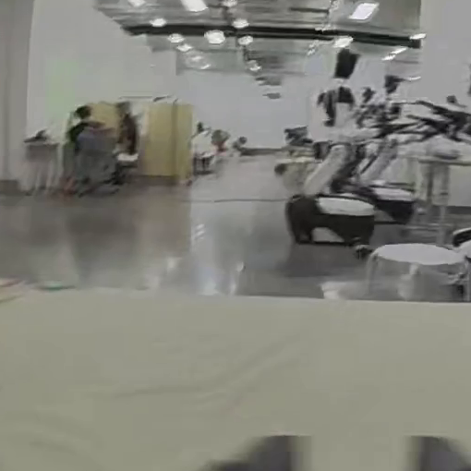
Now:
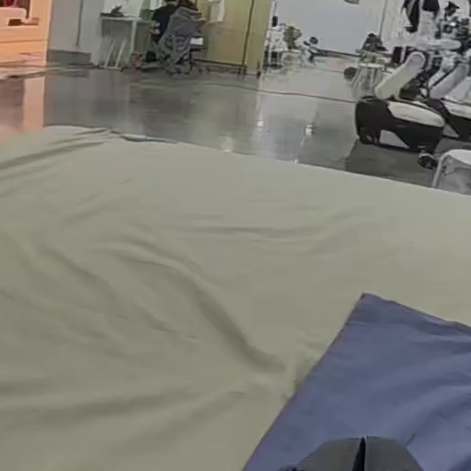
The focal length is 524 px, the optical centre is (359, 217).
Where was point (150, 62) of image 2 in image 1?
[78, 184]
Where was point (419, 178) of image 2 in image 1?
[353, 278]
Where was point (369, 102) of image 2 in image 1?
[298, 202]
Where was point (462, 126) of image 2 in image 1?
[395, 208]
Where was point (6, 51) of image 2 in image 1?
out of view
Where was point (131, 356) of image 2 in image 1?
out of view
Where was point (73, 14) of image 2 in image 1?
out of view
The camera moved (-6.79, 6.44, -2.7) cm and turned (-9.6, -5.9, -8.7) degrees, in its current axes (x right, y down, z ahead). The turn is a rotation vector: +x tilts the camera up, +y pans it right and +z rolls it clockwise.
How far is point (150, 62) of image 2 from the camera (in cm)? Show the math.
Same point in image 1: (78, 184)
Lens distortion: too large to triangulate
Depth by eye ~ 701.2 cm
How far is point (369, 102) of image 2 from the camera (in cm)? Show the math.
Same point in image 1: (298, 202)
Lens distortion: small
Without the rotation = (298, 202) rotated by (9.6, 5.9, 8.7) degrees = (361, 108)
Shift in x = 361 - 369 = -8 px, too small to triangulate
Depth by eye ~ 410.4 cm
